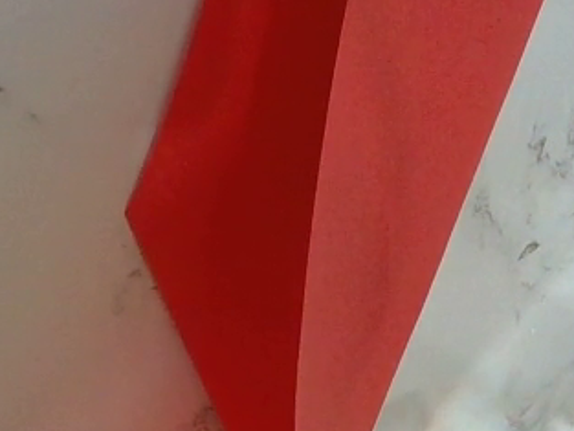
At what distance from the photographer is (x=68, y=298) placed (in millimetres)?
90

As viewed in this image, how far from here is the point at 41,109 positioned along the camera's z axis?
0.077m

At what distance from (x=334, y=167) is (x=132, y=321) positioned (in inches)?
1.69

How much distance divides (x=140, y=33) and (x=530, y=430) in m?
0.340

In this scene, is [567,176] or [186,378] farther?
[567,176]

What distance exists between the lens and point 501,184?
0.627 ft

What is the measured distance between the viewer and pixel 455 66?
0.144m

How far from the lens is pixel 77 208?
86 millimetres

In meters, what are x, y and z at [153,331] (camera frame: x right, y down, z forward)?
(-0.020, 0.017, 0.104)

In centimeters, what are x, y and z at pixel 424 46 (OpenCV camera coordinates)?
(2.5, -3.0, 13.2)

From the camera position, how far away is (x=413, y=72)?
13.2 cm

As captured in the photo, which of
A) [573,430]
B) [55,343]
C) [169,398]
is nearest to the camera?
[55,343]

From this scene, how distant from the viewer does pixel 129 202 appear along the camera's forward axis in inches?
3.61

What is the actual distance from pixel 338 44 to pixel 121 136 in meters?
0.038

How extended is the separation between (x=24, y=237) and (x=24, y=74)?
19 millimetres

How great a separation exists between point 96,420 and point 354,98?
64 millimetres

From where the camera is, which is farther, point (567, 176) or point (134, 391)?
point (567, 176)

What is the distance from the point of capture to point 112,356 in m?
0.100

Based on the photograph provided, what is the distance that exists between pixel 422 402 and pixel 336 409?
6.5 centimetres

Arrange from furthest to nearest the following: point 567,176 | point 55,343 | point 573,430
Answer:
point 573,430
point 567,176
point 55,343

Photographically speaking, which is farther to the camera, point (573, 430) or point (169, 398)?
point (573, 430)

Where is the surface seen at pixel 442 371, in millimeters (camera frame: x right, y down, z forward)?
(47, 47, 215)

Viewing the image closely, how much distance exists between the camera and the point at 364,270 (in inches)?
5.67
